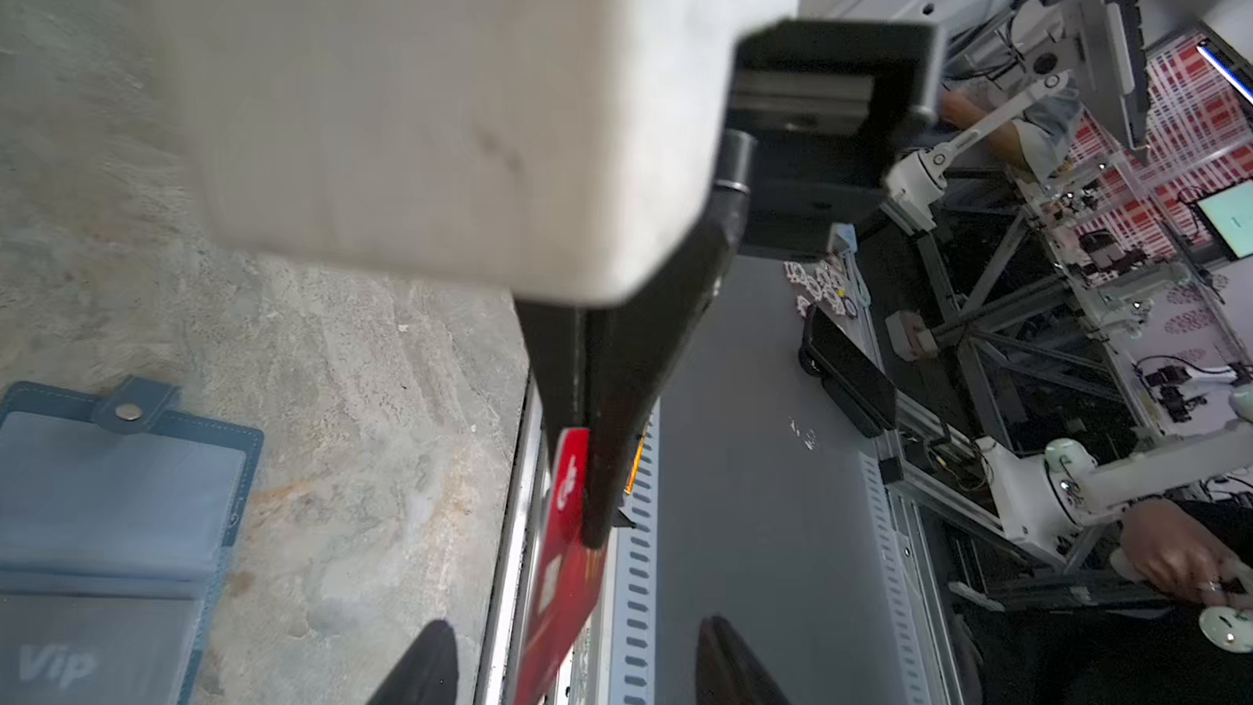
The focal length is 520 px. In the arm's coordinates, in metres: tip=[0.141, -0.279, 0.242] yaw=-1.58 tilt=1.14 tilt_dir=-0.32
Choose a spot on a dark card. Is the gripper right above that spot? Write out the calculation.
Dark card: at (57, 665)
Where the gripper would land: (526, 656)
Offset right in the picture: about -0.099 m
Offset up in the picture: about 0.008 m
Picture right, in the arm's axes = (cos(yaw), sin(yaw)) = (cos(-1.58), sin(-1.58)) = (-0.009, -1.000)
Picture up, in the arm's axes = (-sin(yaw), cos(yaw)) = (1.000, -0.009)
Move = offset right * picture right + offset up * picture up = -0.099 * (-0.009, -1.000) + 0.008 * (1.000, -0.009) = (0.009, 0.099) m
Target = tip + move = (0.141, -0.279) + (0.009, 0.099) = (0.150, -0.180) m
Distance to move = sqrt(0.009^2 + 0.099^2) = 0.099 m
Lined up (within 0.02 m)? 0.099 >= 0.02, so no
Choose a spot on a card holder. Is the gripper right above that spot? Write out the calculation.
Card holder: at (96, 481)
Where the gripper would land: (526, 656)
Offset right in the picture: about -0.113 m
Offset up in the picture: about 0.077 m
Picture right, in the arm's axes = (cos(yaw), sin(yaw)) = (cos(-1.58), sin(-1.58)) = (-0.009, -1.000)
Picture up, in the arm's axes = (-sin(yaw), cos(yaw)) = (1.000, -0.009)
Move = offset right * picture right + offset up * picture up = -0.113 * (-0.009, -1.000) + 0.077 * (1.000, -0.009) = (0.078, 0.112) m
Target = tip + move = (0.141, -0.279) + (0.078, 0.112) = (0.219, -0.167) m
Distance to move = sqrt(0.078^2 + 0.112^2) = 0.136 m
Lined up (within 0.02 m)? 0.136 >= 0.02, so no
